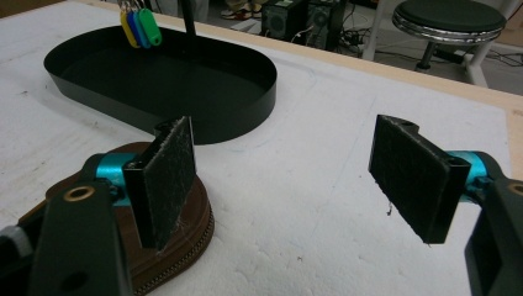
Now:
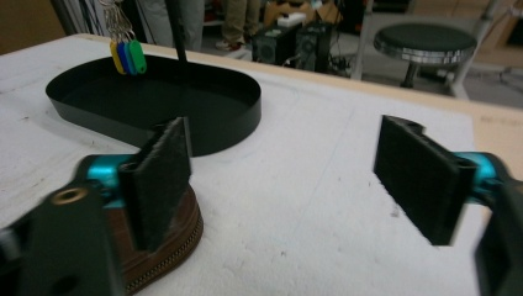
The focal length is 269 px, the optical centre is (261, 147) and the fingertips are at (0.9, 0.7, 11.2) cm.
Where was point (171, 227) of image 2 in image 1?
[178, 225]
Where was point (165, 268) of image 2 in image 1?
[175, 270]
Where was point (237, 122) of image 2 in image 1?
[250, 108]
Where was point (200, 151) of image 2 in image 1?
[210, 139]
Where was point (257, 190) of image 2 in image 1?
[271, 185]
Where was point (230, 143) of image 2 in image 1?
[242, 131]
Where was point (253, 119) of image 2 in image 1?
[268, 104]
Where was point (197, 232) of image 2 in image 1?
[209, 232]
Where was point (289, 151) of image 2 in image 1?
[305, 141]
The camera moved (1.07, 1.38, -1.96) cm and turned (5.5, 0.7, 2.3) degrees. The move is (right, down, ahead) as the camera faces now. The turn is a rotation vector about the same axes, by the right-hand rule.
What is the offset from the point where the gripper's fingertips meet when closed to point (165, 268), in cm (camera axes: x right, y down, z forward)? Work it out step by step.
Same point in image 1: (175, 270)
Lens distortion: small
Corrected for the turn = (175, 270) rotated by (-5.5, -0.7, -2.3) degrees = (173, 307)
Shift in y = 307 − 268 = 39 px
Pixels from centre = 307 − 147 = 160 px
Depth = (focal length × move down − pixels from centre × move ahead) ÷ shift = (269 × 1.38 − 160 × (-1.96)) ÷ 39 = (371.22 − (-313.6)) ÷ 39 = 684.82 ÷ 39 = 17.6 cm
Right of the camera = (x − centre x) × depth ÷ focal length = (165 − 261) × 17.6 ÷ 269 = -6.3 cm
Down from the camera = (y − centre y) × depth ÷ focal length = (268 − 147) × 17.6 ÷ 269 = 7.9 cm
Offset = (right, down, depth) − fingertips = (-6.3, 7.9, 17.6) − (0.9, 0.7, 11.2) = (-7.2, 7.2, 6.4) cm
Is that point where the fingertips would close? no
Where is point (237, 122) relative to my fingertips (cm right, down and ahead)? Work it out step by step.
Same point in image 1: (250, 108)
Lens distortion: small
Corrected for the turn = (250, 108) rotated by (-5.5, -0.7, -2.3) degrees = (246, 135)
Shift in y = 135 − 122 = 13 px
Pixels from centre = 135 − 147 = -12 px
Depth = (focal length × move down − pixels from centre × move ahead) ÷ shift = (269 × 1.38 − (-12) × (-1.96)) ÷ 13 = (371.22 − 23.52) ÷ 13 = 347.7 ÷ 13 = 26.7 cm
Right of the camera = (x − centre x) × depth ÷ focal length = (237 − 261) × 26.7 ÷ 269 = -2.4 cm
Down from the camera = (y − centre y) × depth ÷ focal length = (122 − 147) × 26.7 ÷ 269 = -2.5 cm
Offset = (right, down, depth) − fingertips = (-2.4, -2.5, 26.7) − (0.9, 0.7, 11.2) = (-3.3, -3.2, 15.5) cm
Is that point where the fingertips would close? no
